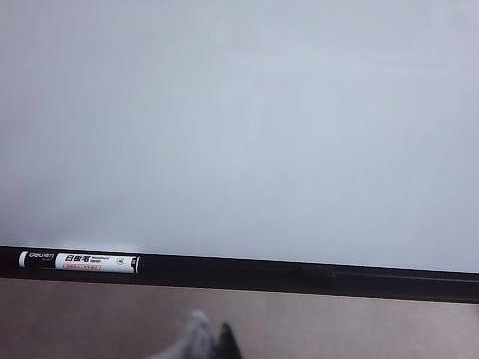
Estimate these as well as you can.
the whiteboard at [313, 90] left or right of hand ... right
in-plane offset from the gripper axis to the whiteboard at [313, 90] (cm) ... 5.4 right, then 5.5 down
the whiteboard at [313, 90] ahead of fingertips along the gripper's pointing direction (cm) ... 29.7
